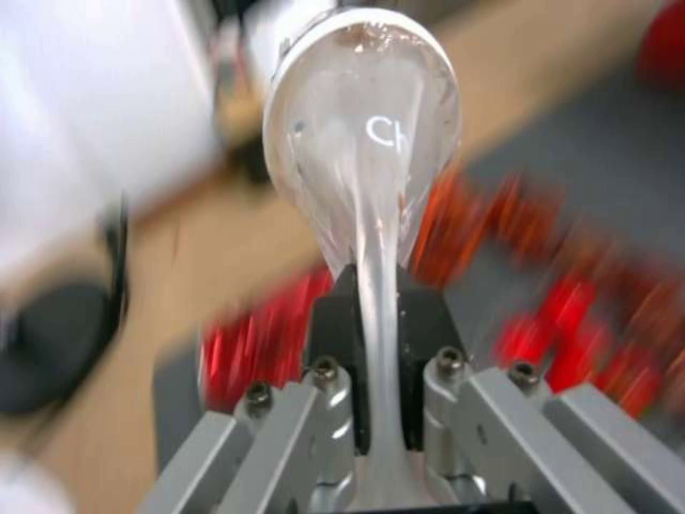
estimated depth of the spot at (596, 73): 37.3 centimetres
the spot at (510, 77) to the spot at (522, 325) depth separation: 15.6 centimetres
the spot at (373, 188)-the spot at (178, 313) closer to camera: The spot at (373, 188)
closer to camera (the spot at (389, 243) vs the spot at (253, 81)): The spot at (389, 243)
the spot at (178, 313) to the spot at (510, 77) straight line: 41.8 centimetres
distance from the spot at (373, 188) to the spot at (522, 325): 16.9 centimetres
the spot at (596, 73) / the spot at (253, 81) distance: 38.0 centimetres
